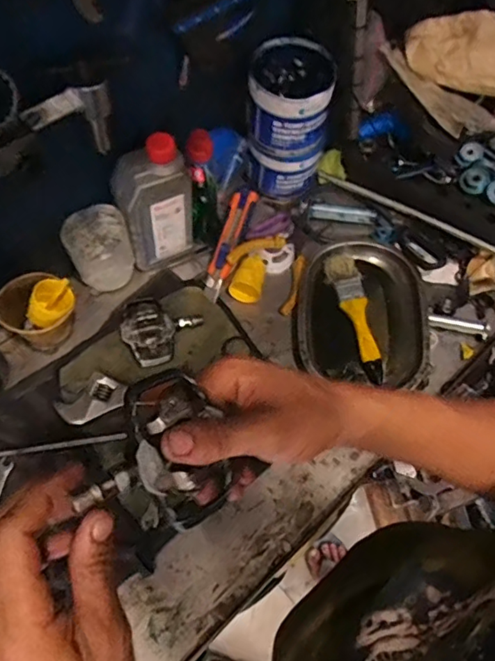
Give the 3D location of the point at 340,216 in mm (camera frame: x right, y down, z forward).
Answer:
(128, -157, 722)

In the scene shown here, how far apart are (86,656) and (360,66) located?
651 mm

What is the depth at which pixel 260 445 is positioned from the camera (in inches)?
12.20

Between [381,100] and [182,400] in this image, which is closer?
[182,400]

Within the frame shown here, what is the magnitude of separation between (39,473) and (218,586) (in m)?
0.225

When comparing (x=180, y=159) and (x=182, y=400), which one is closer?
(x=182, y=400)

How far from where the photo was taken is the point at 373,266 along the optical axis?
0.676 meters

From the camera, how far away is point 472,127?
0.697 metres

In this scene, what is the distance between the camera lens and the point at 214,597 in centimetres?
50.3

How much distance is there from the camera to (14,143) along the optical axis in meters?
0.426

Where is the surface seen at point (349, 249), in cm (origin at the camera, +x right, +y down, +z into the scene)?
(13.3, -10.5, 68.0)

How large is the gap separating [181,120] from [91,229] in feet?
0.546

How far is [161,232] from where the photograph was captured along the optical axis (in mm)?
622

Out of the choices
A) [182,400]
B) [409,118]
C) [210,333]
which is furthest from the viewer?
[409,118]

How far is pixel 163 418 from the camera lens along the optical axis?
0.297m

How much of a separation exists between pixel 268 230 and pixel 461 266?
0.258 meters

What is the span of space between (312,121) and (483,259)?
0.904 ft

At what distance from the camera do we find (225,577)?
0.510 metres

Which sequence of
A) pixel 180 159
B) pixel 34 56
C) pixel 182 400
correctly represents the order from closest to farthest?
pixel 182 400, pixel 34 56, pixel 180 159

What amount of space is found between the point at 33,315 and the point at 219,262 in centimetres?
23.4

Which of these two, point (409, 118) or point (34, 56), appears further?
point (409, 118)

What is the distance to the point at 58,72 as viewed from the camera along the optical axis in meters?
0.444

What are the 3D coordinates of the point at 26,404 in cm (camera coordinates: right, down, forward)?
(-24.5, 8.1, 58.0)
